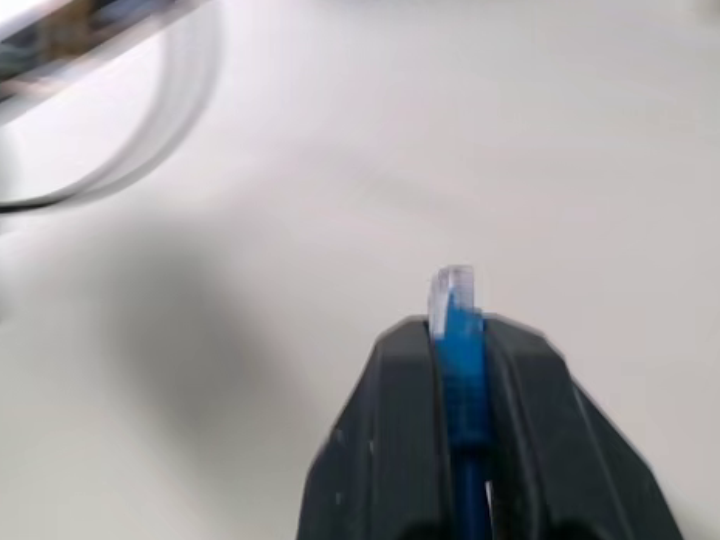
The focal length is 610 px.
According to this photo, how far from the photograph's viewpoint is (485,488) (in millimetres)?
73

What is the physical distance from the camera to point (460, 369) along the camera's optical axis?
83 mm

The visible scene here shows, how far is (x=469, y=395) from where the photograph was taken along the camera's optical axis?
0.079 meters

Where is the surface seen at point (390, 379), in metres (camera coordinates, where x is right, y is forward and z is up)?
(0.004, 0.073, -0.013)

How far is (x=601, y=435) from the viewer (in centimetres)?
6.6

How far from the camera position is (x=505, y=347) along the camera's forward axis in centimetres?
7.8

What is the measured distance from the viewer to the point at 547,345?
0.262 ft

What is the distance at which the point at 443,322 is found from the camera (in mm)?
92

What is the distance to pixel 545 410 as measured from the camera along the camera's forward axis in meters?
0.067

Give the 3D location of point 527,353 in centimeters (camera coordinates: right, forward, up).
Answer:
(2.1, 7.6, -1.1)

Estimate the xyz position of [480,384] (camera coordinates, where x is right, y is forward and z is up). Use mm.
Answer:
(16, 81, -15)

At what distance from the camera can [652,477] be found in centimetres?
6.3
